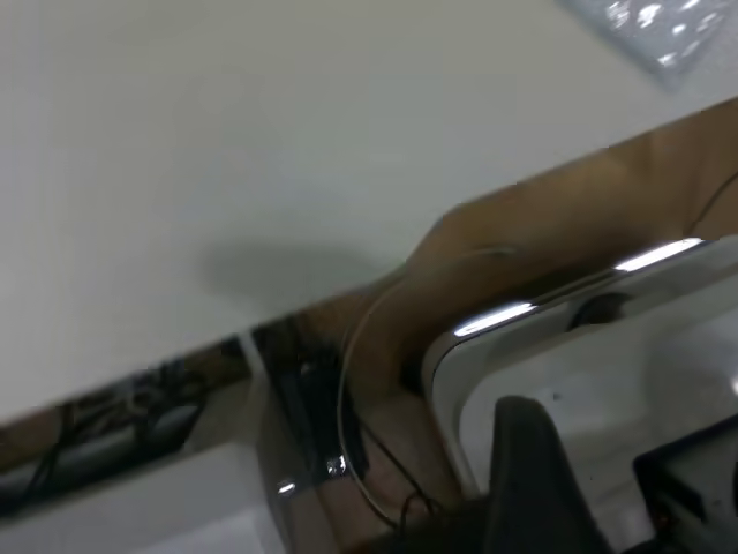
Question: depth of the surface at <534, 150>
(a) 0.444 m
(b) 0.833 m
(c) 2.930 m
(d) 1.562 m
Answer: a

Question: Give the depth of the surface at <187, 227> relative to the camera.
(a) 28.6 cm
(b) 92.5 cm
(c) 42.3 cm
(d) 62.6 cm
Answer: c

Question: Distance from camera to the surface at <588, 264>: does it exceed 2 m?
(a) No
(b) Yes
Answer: a

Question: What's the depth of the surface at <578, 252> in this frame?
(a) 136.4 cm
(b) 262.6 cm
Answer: a

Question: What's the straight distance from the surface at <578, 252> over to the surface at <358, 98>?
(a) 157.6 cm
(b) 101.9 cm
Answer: b

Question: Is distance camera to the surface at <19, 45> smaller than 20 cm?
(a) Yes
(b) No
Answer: b

